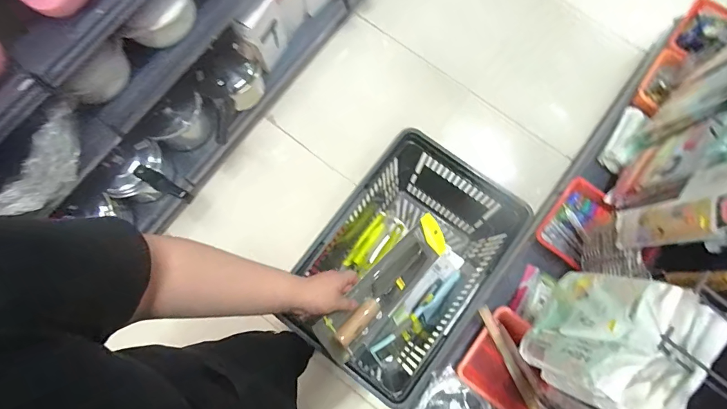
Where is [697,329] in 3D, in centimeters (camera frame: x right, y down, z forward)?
(52.7, 19.8, 59.4)

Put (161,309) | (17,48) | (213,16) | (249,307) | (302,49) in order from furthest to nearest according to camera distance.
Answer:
(302,49), (213,16), (17,48), (249,307), (161,309)

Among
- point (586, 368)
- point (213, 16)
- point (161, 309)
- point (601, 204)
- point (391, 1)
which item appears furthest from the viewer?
point (391, 1)

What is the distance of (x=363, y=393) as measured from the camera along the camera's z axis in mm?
1325

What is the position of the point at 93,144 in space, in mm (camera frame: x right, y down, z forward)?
(-660, -145, 962)

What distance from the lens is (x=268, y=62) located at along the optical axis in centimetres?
135.9

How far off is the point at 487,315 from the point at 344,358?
2.092 feet

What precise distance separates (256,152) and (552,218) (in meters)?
1.113

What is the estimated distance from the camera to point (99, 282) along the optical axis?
33.9cm

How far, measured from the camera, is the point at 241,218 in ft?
5.121

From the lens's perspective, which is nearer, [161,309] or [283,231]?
[161,309]

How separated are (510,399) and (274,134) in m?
1.249

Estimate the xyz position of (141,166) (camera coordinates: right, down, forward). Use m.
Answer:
(-0.662, -0.111, 1.171)

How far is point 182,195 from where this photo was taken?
3.843 ft

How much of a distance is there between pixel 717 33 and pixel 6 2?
1.889 m

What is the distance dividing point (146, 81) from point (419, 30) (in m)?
1.108

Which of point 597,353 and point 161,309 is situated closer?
point 161,309

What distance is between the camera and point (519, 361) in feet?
3.816

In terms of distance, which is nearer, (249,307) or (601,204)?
(249,307)

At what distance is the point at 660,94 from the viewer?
130.2cm

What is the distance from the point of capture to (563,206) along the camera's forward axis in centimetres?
126.1

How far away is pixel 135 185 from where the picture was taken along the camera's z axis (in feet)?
3.793

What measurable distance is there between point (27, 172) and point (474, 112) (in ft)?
4.757
